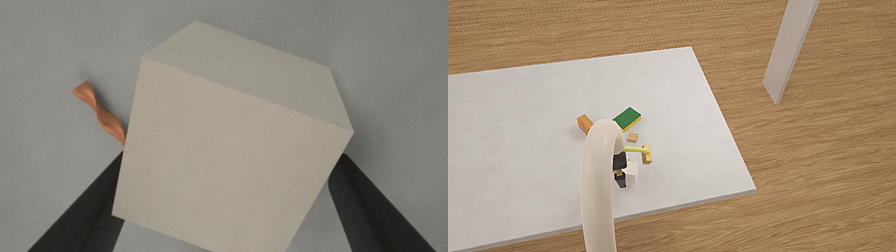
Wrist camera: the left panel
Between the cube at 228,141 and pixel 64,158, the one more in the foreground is the cube at 228,141.
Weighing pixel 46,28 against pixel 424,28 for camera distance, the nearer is pixel 424,28.
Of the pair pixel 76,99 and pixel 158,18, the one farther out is pixel 76,99.
